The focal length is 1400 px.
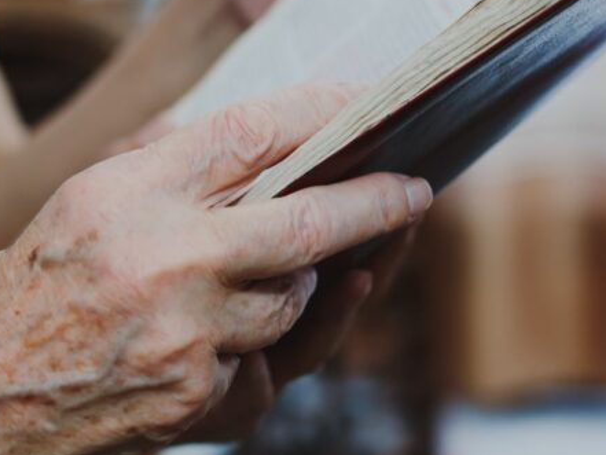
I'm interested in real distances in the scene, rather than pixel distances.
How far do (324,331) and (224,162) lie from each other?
146mm

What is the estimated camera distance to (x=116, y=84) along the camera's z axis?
809mm

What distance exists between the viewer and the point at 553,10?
1.45 feet

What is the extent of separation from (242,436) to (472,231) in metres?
1.30

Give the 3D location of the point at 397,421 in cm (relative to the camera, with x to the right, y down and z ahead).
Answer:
(11, 23, 168)

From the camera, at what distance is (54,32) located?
1301mm

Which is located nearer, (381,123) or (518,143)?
(381,123)

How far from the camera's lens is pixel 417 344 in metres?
1.70

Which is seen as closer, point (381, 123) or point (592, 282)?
point (381, 123)

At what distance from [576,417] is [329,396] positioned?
0.61m

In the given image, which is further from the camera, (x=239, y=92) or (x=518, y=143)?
(x=518, y=143)

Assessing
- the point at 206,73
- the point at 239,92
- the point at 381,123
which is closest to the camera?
the point at 381,123

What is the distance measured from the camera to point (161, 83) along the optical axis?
798mm

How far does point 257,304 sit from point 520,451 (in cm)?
149

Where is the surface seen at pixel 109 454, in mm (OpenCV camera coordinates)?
(-65, 76, 465)

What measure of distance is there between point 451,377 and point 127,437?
4.99 feet

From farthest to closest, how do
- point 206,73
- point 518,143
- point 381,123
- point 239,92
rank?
point 518,143, point 206,73, point 239,92, point 381,123

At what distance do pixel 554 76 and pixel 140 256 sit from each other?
0.21 metres

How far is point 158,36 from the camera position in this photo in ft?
2.64

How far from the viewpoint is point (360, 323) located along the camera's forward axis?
1541 mm

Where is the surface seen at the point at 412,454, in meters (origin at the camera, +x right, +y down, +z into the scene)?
(0.13, 0.27, 1.67)

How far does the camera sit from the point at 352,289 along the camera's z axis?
0.58 m

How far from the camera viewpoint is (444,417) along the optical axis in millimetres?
1891
